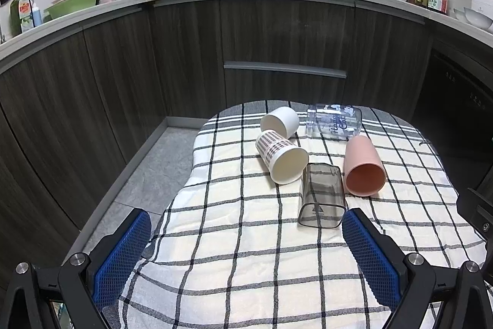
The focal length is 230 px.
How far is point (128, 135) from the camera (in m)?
1.027
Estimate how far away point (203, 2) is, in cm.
92.5
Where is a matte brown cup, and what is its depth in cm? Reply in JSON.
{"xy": [361, 181], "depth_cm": 38.0}
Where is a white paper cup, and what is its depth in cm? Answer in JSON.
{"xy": [286, 159], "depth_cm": 38.2}
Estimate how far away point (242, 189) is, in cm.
39.9
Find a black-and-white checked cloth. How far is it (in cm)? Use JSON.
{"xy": [233, 290], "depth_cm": 25.9}
